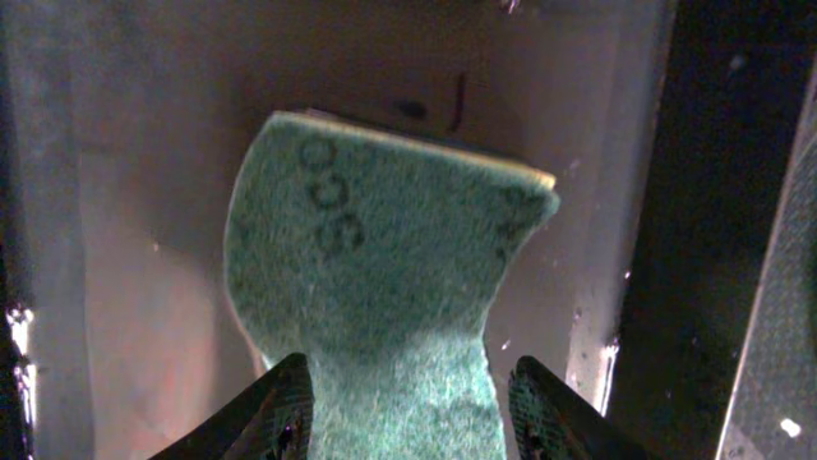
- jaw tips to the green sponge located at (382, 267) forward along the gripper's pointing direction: 1.5 cm.
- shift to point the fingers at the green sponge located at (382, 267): Left 0.6 cm, up 2.0 cm.
